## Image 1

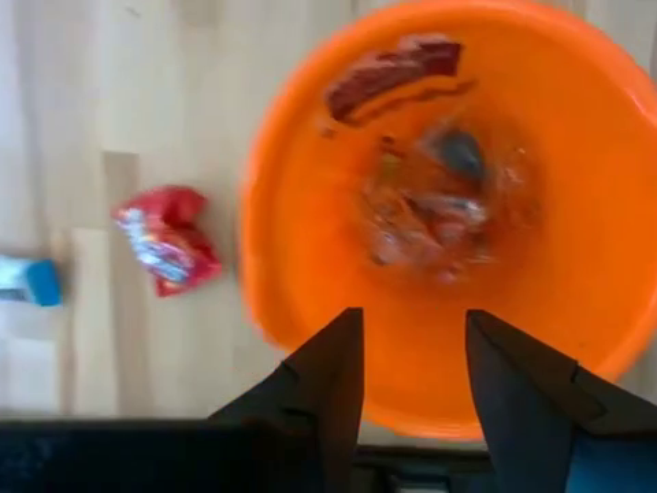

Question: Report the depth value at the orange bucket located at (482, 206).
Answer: 24.9 centimeters

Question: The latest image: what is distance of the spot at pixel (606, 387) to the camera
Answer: 6.3 centimeters

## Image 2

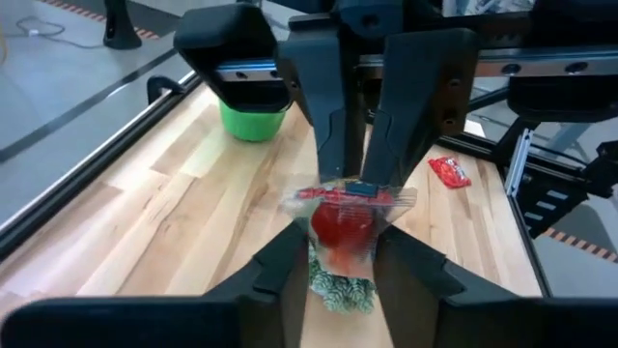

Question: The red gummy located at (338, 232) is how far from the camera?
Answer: 9.8 centimeters

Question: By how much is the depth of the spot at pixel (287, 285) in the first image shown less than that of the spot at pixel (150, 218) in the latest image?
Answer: 26.0 centimeters

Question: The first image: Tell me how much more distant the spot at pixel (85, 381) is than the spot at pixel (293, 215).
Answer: 14.9 centimeters

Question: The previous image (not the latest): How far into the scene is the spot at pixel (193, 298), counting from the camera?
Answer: 32.0 centimeters

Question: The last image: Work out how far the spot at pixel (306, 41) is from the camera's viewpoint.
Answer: 11.9 centimeters

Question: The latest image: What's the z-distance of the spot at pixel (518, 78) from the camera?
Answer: 13.7 centimeters

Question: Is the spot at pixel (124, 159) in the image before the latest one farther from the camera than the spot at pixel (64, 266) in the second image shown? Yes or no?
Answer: No

